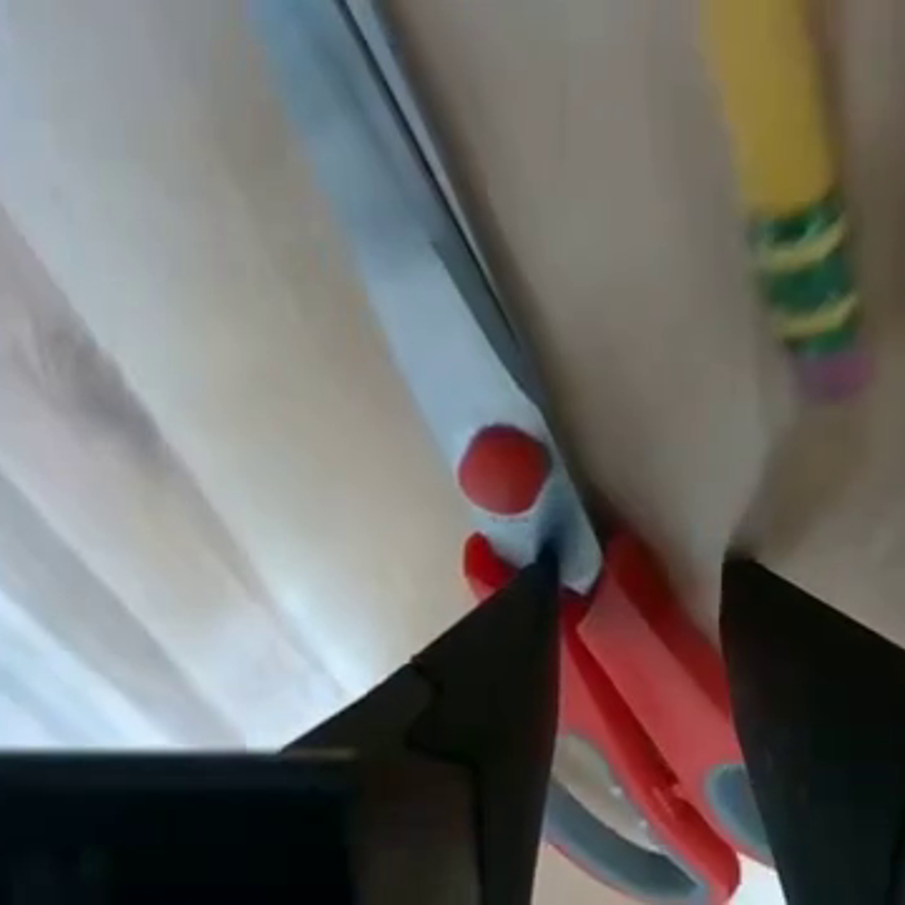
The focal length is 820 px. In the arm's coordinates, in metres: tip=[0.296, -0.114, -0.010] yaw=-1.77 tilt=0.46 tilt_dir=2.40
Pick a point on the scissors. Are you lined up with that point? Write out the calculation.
Scissors: pixel (519, 541)
Where the gripper would land: (649, 603)
Gap right in the image ≈ -0.018 m
Gap up in the image ≈ 0.008 m
Image right, in the arm's axes = (cos(yaw), sin(yaw)) = (cos(-1.77), sin(-1.77)) = (-0.198, -0.980)
Image up, in the arm's axes = (-sin(yaw), cos(yaw)) = (0.980, -0.198)
Move = gap right · image right + gap up · image up = -0.018 · (-0.198, -0.980) + 0.008 · (0.980, -0.198) = (0.011, 0.016) m
New position = tip + move = (0.296, -0.114) + (0.011, 0.016) = (0.307, -0.098) m
Length of the move = √(0.011² + 0.016²) = 0.019 m
Lined up (within 0.02 m)? 0.019 < 0.02, so yes
